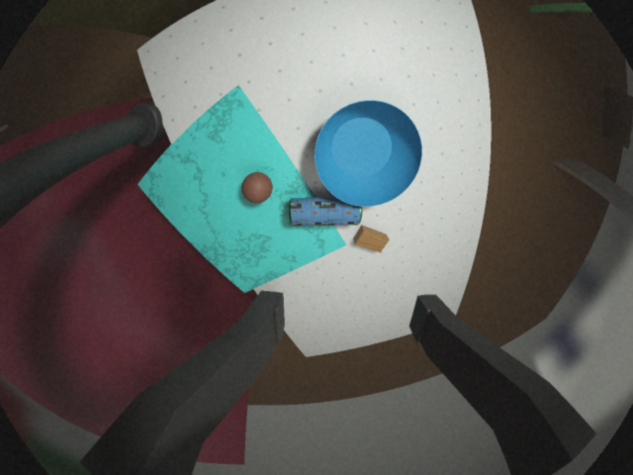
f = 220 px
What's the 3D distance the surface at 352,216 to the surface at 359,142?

13.5 centimetres

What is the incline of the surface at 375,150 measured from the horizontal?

0 deg

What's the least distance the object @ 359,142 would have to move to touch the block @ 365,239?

8.5 centimetres

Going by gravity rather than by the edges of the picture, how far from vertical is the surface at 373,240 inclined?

89 deg

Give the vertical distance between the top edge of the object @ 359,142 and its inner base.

6.0 centimetres

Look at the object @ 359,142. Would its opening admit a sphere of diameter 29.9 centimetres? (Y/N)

N

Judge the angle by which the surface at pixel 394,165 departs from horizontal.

50 deg

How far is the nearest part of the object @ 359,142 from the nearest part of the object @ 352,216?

1.2 centimetres

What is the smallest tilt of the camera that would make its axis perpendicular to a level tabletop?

36 deg

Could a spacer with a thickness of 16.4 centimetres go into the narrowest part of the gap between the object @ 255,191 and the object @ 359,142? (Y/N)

N

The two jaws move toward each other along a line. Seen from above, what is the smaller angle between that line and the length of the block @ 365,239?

23 deg

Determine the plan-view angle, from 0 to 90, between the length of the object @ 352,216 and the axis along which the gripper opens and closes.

0 deg

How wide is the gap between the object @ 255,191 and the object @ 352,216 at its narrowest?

3.6 centimetres

